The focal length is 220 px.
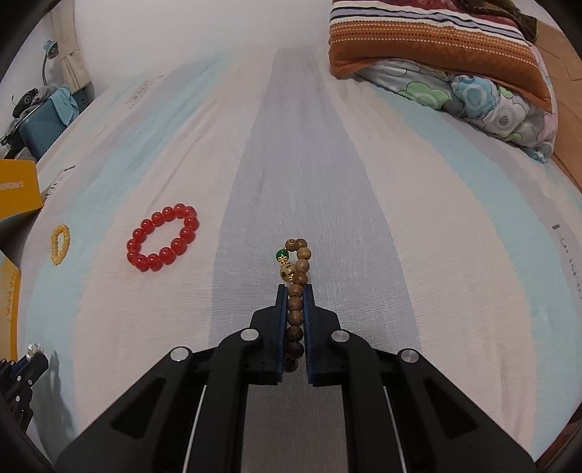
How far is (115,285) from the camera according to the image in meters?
0.153

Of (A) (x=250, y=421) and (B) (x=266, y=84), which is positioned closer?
(A) (x=250, y=421)

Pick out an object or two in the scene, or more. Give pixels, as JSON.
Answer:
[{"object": "red bracelet", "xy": [163, 237]}, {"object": "yellow bracelet", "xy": [60, 243]}, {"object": "brown wooden bead bracelet", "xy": [297, 291]}]

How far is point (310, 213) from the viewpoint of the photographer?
20.1cm

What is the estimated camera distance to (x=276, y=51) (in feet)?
2.139

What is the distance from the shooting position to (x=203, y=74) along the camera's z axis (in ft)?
1.882

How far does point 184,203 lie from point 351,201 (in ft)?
0.560

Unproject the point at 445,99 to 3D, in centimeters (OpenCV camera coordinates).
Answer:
(39.6, -37.2, 41.7)

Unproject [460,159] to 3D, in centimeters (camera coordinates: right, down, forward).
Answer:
(26.6, -12.8, 27.8)

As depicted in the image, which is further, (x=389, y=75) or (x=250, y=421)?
(x=389, y=75)

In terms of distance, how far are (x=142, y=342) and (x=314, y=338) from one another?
0.473 feet

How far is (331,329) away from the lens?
77mm

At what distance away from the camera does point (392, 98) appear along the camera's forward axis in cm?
45.2

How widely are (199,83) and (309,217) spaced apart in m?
0.632

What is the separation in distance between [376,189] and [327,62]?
65.9cm

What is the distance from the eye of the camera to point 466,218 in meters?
0.199

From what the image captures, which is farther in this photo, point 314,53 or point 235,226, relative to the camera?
point 314,53

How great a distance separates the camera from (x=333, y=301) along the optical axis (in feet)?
0.497
